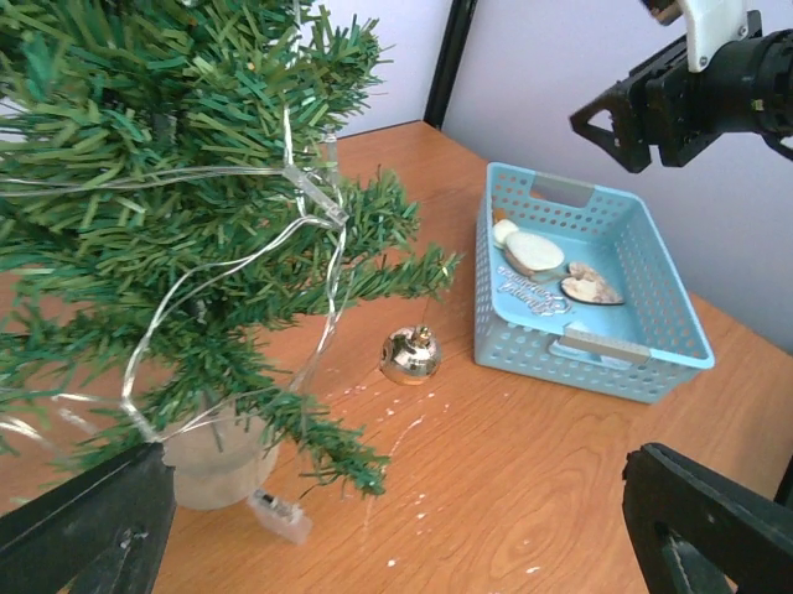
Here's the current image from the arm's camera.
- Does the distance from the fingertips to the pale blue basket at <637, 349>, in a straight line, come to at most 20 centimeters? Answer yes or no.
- no
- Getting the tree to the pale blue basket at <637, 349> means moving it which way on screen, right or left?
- right
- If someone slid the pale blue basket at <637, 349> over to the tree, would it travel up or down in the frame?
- up
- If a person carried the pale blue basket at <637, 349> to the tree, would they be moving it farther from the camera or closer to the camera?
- closer
